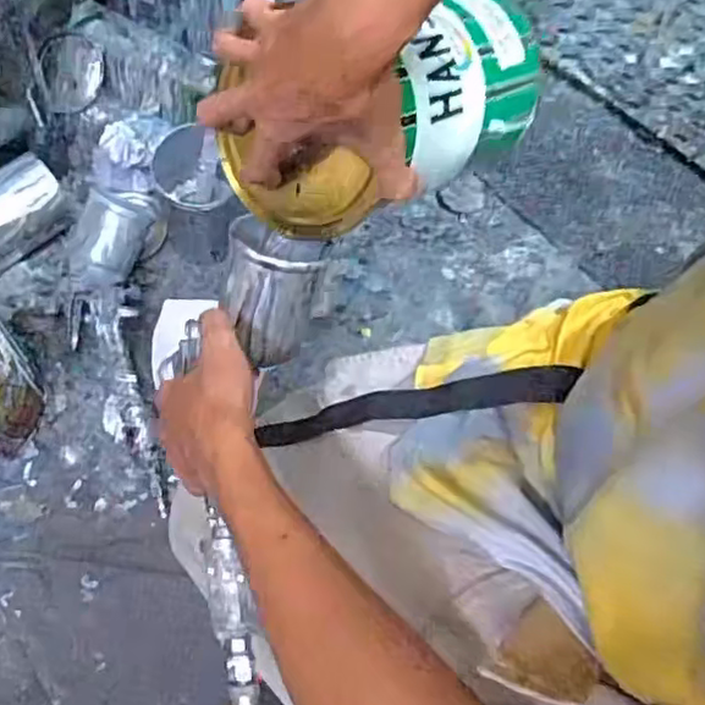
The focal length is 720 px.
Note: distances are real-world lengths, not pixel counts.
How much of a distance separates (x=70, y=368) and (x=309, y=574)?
0.509m

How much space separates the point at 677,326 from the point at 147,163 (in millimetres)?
617

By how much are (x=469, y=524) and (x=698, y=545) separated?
5.20 inches

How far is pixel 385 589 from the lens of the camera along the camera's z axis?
45.1 cm

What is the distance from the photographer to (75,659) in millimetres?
635

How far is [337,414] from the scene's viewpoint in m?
0.554

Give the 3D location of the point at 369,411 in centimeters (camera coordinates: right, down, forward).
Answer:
(0.3, 4.1, 54.5)

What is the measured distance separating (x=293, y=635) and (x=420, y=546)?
0.461ft

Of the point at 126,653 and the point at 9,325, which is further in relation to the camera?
the point at 9,325

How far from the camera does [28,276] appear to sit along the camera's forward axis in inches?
30.48

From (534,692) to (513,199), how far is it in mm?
700

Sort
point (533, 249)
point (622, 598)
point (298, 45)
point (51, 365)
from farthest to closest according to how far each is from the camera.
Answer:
point (533, 249) → point (51, 365) → point (298, 45) → point (622, 598)

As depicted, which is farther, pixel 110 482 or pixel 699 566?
pixel 110 482

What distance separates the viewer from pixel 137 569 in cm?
66.2

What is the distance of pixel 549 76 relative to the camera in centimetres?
100.1

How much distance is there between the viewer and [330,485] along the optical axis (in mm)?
531

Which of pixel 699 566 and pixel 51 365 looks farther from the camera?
pixel 51 365

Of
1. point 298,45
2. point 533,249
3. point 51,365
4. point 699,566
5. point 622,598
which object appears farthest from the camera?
point 533,249

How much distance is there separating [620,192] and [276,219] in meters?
0.550

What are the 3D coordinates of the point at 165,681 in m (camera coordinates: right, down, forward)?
(-0.179, 0.301, 0.653)

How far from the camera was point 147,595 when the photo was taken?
0.668 m

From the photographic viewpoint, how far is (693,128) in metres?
0.996

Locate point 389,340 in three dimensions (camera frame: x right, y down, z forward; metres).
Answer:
(0.026, -0.016, 0.827)
